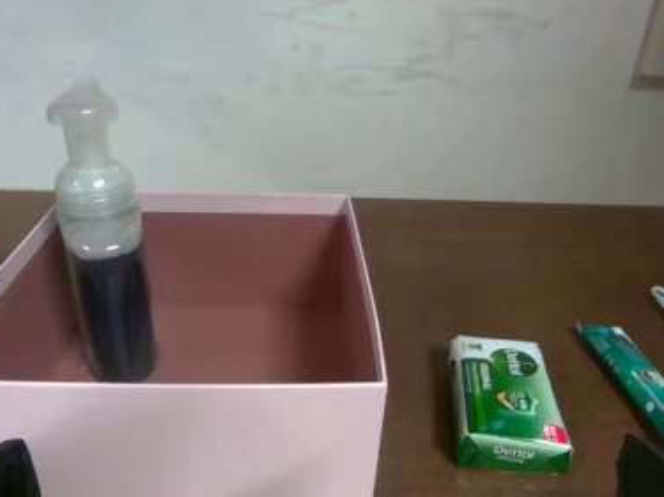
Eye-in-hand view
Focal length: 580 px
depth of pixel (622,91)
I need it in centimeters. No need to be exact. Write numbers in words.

fifty-nine centimetres

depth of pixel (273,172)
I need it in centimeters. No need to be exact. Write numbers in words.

sixty-two centimetres

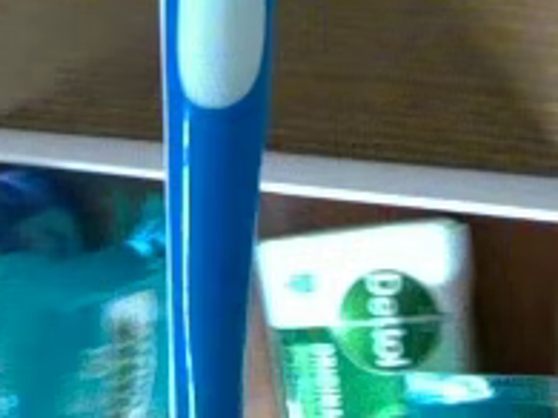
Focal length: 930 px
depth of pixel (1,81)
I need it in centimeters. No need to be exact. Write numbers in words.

thirty-one centimetres

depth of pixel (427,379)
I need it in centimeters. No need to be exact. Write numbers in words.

twenty-three centimetres

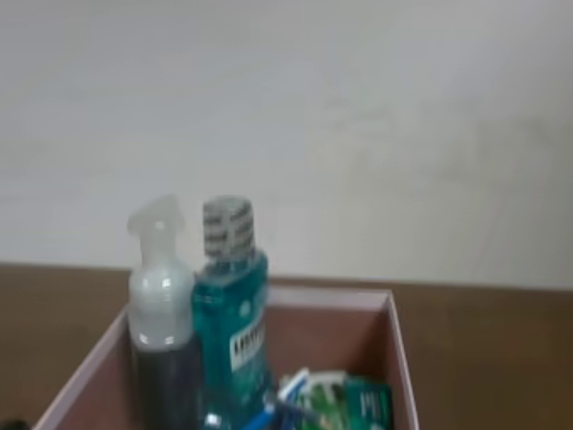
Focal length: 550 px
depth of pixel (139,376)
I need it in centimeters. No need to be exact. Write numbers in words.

thirty-six centimetres

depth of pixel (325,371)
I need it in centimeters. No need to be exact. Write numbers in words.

forty-four centimetres

